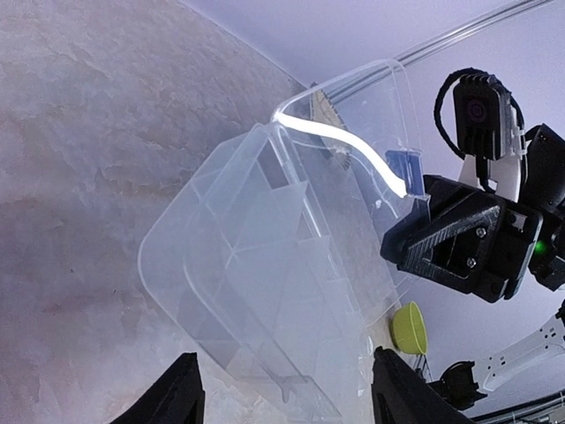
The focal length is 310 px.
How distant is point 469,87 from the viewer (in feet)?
0.518

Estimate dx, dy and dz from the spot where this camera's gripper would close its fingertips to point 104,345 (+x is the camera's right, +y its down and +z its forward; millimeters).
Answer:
(-106, 27, 56)

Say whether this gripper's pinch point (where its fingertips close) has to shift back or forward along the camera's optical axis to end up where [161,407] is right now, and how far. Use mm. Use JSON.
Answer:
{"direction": "back", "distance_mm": 31}

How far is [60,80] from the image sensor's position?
0.181 metres

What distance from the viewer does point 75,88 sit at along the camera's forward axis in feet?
0.631

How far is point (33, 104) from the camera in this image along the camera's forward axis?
0.515 feet

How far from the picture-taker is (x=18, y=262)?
0.407 ft

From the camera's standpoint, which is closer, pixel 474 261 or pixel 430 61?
pixel 474 261

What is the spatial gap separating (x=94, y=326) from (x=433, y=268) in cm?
19.7

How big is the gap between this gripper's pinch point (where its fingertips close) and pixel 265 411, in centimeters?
17.9

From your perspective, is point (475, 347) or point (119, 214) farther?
point (475, 347)

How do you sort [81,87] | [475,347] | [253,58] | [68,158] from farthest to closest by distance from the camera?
[475,347]
[253,58]
[81,87]
[68,158]

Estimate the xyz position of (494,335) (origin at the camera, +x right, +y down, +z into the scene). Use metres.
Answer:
(0.537, 0.312, 0.624)

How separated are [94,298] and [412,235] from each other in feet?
0.603

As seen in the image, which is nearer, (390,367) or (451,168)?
(390,367)

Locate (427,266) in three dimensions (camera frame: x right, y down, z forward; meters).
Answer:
(0.079, 0.030, 0.158)

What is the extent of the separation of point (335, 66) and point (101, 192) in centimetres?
70.1

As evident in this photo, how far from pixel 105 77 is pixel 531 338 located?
70.2 centimetres

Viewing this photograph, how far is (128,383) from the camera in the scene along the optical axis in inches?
5.93

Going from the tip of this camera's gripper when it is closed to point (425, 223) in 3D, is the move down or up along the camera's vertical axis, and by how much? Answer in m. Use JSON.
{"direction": "up", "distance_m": 0.045}

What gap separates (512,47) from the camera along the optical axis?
60.1cm

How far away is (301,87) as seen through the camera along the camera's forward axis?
699 millimetres

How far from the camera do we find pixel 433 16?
607 millimetres

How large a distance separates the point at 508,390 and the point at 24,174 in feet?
3.320

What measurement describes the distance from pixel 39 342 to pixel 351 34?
0.751 m

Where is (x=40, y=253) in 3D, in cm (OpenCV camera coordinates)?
(-13.7, 2.3, 13.8)

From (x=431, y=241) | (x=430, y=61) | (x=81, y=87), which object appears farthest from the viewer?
(x=430, y=61)
